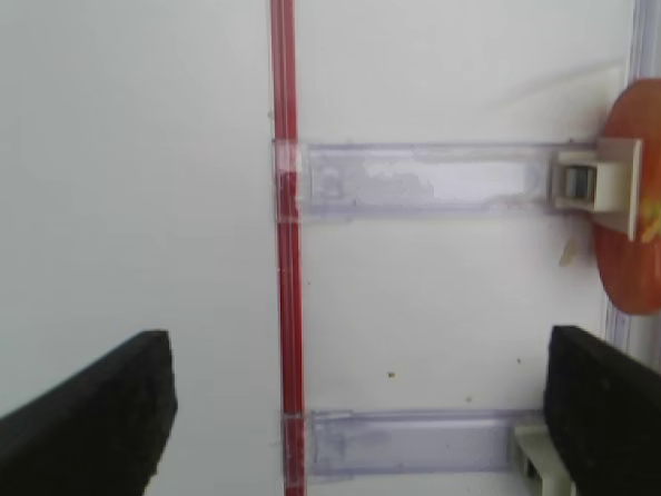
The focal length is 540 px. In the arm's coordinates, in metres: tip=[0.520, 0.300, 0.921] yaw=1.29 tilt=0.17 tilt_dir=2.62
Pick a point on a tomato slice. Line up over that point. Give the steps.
Tomato slice: at (639, 269)
Where the gripper would land: (344, 235)
Gap right in the picture: about 0.116 m
Gap up in the picture: about -0.004 m
Picture right, in the arm's axes = (cos(yaw), sin(yaw)) = (cos(1.29), sin(1.29)) = (0.277, 0.961)
Picture up, in the arm's axes = (-sin(yaw), cos(yaw)) = (-0.961, 0.277)
Move = gap right * picture right + gap up * picture up = 0.116 * (0.277, 0.961) + (-0.004) * (-0.961, 0.277) = (0.036, 0.110) m
New position = tip + move = (0.520, 0.300) + (0.036, 0.110) = (0.556, 0.410) m
Length of the move = sqrt(0.036^2 + 0.110^2) = 0.116 m
Lined up before the move (within 0.02 m)? 0.116 >= 0.02, so no
